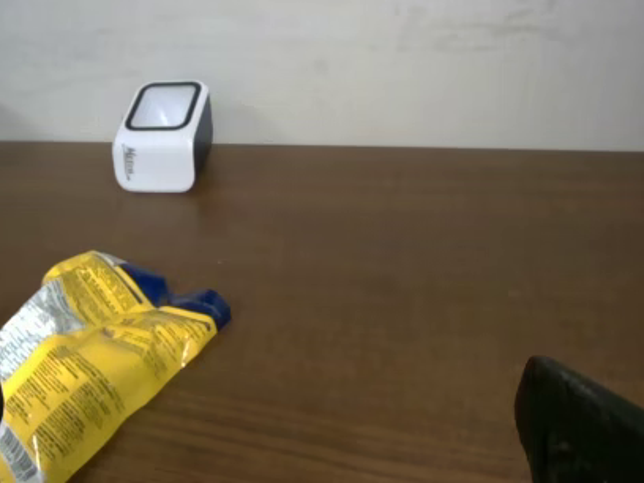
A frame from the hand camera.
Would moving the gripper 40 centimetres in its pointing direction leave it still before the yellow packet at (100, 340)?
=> no
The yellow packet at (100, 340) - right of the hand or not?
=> no
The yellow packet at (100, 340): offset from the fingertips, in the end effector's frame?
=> 9.6 centimetres left, 14.4 centimetres down, 18.2 centimetres forward
